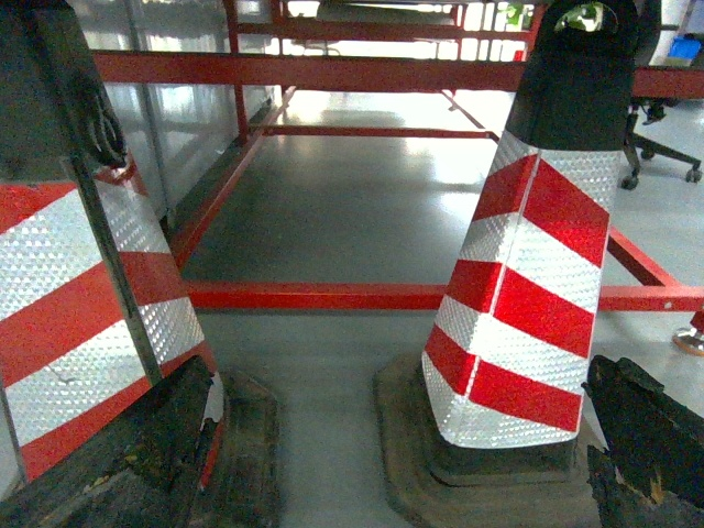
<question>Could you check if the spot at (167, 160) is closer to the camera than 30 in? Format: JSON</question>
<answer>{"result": false}</answer>
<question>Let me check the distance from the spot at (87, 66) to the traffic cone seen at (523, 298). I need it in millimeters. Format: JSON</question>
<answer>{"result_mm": 496}</answer>
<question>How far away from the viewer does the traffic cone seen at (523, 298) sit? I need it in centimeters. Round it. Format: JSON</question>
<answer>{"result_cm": 52}</answer>
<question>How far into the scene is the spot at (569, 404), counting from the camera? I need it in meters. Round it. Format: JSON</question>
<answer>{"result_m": 0.60}</answer>
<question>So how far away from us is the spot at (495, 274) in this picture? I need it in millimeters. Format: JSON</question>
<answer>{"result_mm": 520}</answer>
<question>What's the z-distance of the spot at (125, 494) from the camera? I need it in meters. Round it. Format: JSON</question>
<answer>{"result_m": 0.06}</answer>
